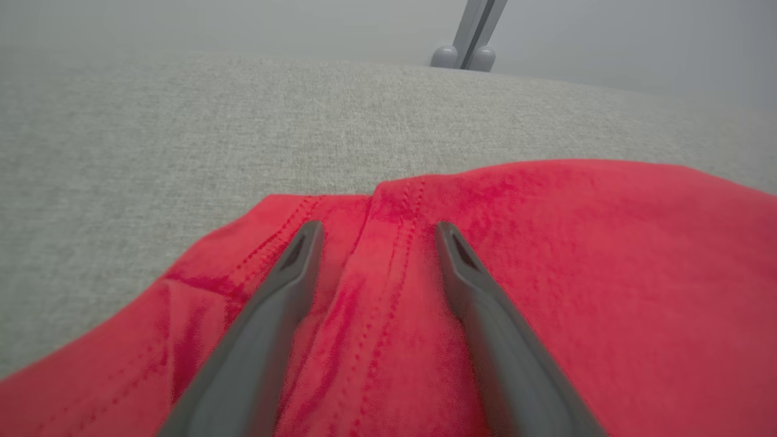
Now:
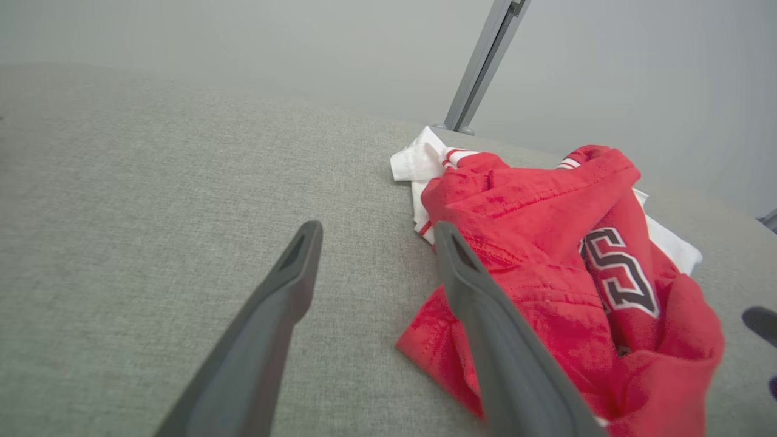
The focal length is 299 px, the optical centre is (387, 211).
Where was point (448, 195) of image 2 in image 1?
moved
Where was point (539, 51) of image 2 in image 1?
out of view
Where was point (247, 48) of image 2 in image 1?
out of view
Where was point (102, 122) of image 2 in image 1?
out of view
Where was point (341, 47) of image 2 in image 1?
out of view
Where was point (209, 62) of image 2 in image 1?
out of view
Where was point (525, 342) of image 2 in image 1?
on the gripper
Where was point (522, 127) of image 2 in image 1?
[570, 40]
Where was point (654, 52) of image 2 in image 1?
out of view
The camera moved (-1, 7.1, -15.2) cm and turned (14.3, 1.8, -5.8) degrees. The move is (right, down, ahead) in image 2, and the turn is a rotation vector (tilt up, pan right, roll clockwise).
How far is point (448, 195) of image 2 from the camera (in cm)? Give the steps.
In image 1: it moved, so can't triangulate
Estimated depth ~ 16.7 cm
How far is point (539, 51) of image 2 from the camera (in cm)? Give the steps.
In image 1: out of view, so can't triangulate
Estimated depth ~ 57.0 cm
